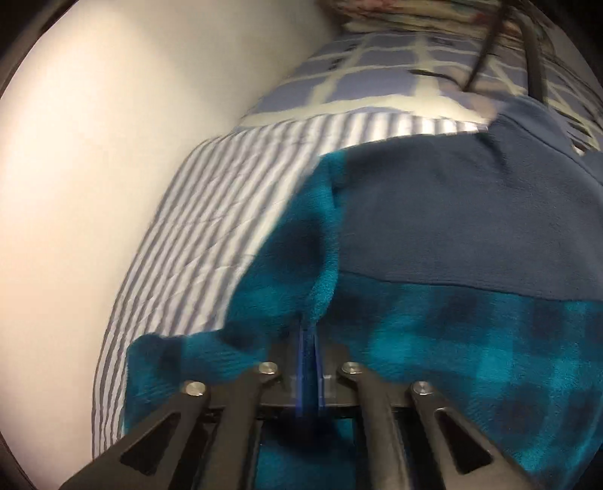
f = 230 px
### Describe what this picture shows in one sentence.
A dark gripper reaches over a teal and navy checked garment or cloth with a plain navy section, lying on striped bedding beside a pale wall.

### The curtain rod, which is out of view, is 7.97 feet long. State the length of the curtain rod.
The curtain rod is 7.97 feet long.

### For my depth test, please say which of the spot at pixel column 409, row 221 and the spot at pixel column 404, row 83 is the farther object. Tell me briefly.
The spot at pixel column 404, row 83 sits farther back.

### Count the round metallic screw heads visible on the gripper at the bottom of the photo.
There are four round metallic screw heads.

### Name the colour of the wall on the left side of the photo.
Off-white

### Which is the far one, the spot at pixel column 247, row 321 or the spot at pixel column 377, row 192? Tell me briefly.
I'd go with the spot at pixel column 377, row 192.

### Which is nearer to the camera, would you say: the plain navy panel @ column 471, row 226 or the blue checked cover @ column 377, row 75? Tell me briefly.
That's the plain navy panel.

